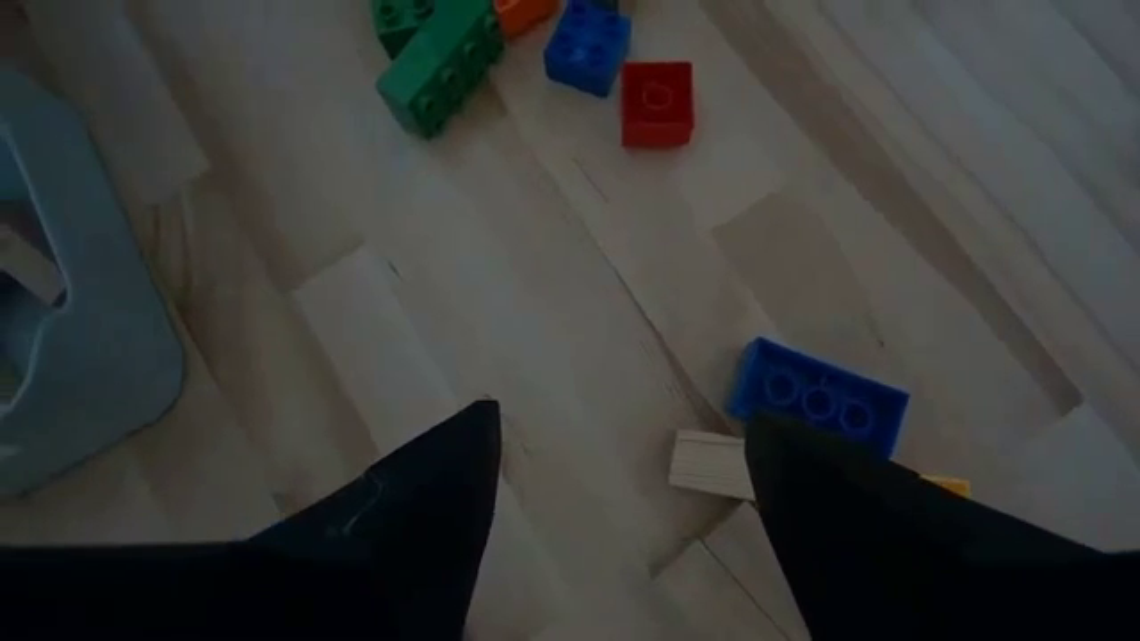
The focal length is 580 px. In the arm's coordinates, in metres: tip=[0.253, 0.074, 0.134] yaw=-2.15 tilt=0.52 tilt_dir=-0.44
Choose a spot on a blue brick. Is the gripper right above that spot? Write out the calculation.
Blue brick: at (793, 385)
Spot straight below the gripper: (627, 419)
Offset right in the picture: about 0.068 m
Offset up in the picture: about 0.015 m
Picture right, in the arm's axes = (cos(yaw), sin(yaw)) = (cos(-2.15), sin(-2.15)) = (-0.547, -0.837)
Picture up, in the arm's axes = (-sin(yaw), cos(yaw)) = (0.837, -0.547)
Move = offset right * picture right + offset up * picture up = 0.068 * (-0.547, -0.837) + 0.015 * (0.837, -0.547) = (-0.025, -0.065) m
Target = tip + move = (0.253, 0.074) + (-0.025, -0.065) = (0.228, 0.009) m
Length of the move = sqrt((-0.025)^2 + (-0.065)^2) = 0.070 m
Lined up (within 0.02 m)? 0.070 >= 0.02, so no
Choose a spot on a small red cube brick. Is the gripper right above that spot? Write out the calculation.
Small red cube brick: at (659, 114)
Spot straight below the gripper: (627, 419)
Offset right in the picture: about 0.016 m
Offset up in the picture: about 0.136 m
Picture right, in the arm's axes = (cos(yaw), sin(yaw)) = (cos(-2.15), sin(-2.15)) = (-0.547, -0.837)
Picture up, in the arm's axes = (-sin(yaw), cos(yaw)) = (0.837, -0.547)
Move = offset right * picture right + offset up * picture up = 0.016 * (-0.547, -0.837) + 0.136 * (0.837, -0.547) = (0.105, -0.088) m
Target = tip + move = (0.253, 0.074) + (0.105, -0.088) = (0.358, -0.014) m
Length of the move = sqrt(0.105^2 + (-0.088)^2) = 0.137 m
Lined up (within 0.02 m)? 0.137 >= 0.02, so no
